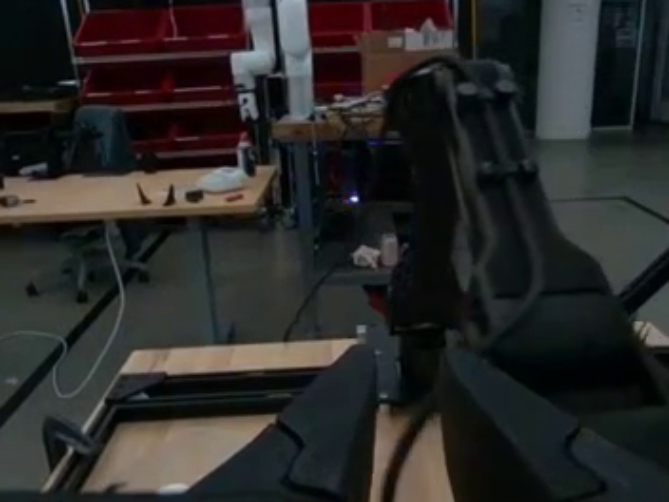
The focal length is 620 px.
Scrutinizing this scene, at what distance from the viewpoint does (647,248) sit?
3856 mm

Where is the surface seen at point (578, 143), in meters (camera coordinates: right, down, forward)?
(2.482, -1.087, 6.167)

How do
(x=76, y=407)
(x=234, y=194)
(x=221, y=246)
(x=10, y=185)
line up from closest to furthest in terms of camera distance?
1. (x=234, y=194)
2. (x=76, y=407)
3. (x=10, y=185)
4. (x=221, y=246)

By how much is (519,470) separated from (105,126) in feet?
11.839

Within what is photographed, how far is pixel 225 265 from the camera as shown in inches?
155.74

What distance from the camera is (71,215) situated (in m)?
2.232

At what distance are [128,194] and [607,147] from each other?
505.6 cm

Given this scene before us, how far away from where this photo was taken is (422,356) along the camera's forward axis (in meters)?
0.696

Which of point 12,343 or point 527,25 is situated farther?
point 527,25

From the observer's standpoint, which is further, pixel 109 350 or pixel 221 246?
pixel 221 246

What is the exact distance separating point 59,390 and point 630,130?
5.973m

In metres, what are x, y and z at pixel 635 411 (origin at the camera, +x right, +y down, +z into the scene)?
(0.124, 0.066, 0.244)

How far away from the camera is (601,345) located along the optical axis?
0.884 ft

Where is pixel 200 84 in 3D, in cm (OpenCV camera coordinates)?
(-107.5, -133.6, 505.6)

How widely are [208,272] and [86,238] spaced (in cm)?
203.4

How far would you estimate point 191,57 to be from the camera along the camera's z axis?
494.5 centimetres

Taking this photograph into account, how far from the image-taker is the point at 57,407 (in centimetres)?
253.7

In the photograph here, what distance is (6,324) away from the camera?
3.362 m

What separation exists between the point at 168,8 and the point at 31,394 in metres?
3.426

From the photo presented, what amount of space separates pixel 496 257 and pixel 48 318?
11.609 feet

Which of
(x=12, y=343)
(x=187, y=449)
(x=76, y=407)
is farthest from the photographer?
(x=12, y=343)

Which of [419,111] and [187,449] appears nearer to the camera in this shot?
[419,111]

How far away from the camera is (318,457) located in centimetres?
6.6
